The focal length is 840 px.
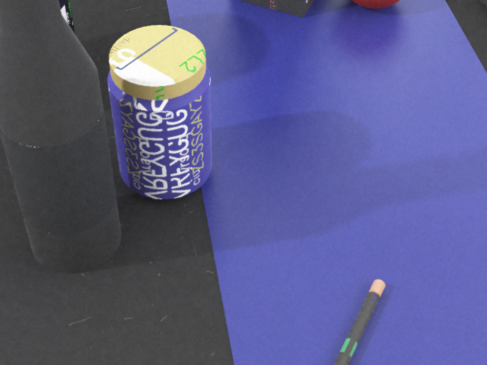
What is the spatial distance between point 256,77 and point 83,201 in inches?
9.05

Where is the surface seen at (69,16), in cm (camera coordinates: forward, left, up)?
(61.4, 12.6, 12.1)

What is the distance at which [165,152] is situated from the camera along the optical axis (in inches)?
21.66

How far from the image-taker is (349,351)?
50.1cm

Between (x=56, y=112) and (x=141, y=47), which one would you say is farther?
(x=141, y=47)

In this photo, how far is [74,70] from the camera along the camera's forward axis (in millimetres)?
446

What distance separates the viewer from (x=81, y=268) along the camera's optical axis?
1.786 ft

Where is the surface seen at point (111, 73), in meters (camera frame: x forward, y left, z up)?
(0.530, 0.083, 0.069)

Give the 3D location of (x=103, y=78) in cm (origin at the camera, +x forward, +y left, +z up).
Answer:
(68.0, 11.2, 8.4)

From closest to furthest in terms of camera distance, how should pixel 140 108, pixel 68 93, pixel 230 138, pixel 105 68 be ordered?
pixel 68 93
pixel 140 108
pixel 230 138
pixel 105 68

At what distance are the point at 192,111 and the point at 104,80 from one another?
167mm

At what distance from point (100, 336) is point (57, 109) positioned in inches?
5.89

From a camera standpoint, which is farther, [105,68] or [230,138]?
[105,68]

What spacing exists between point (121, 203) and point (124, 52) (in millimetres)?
113

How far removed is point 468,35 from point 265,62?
18.0 centimetres

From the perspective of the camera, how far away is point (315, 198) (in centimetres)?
59.4

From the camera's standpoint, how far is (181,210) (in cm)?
58.5

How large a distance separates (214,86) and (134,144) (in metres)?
0.14

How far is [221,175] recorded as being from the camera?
608mm

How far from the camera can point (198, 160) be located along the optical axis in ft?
1.88

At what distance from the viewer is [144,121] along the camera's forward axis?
0.53 meters

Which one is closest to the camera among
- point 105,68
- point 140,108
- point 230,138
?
point 140,108

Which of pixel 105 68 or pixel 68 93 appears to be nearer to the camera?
pixel 68 93
